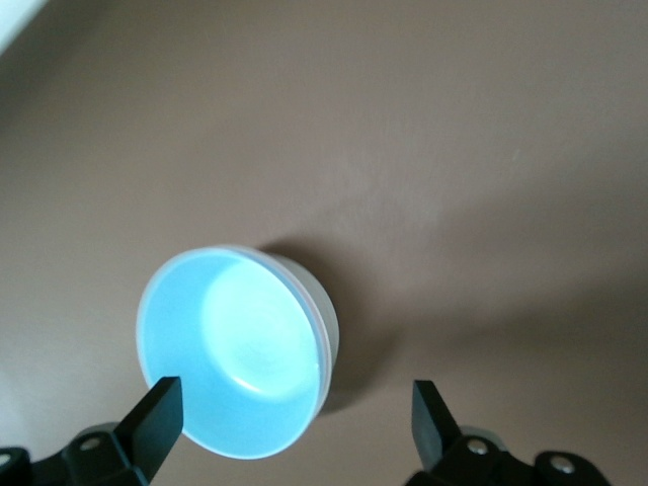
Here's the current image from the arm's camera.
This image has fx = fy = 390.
> Determine the axial distance between the fingertips and the light blue bowl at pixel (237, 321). Report lengths in mm. Say it as you would aloud.
Ninety-seven millimetres.
> Left or right: where is the light blue bowl relative to the jaws?
Left.
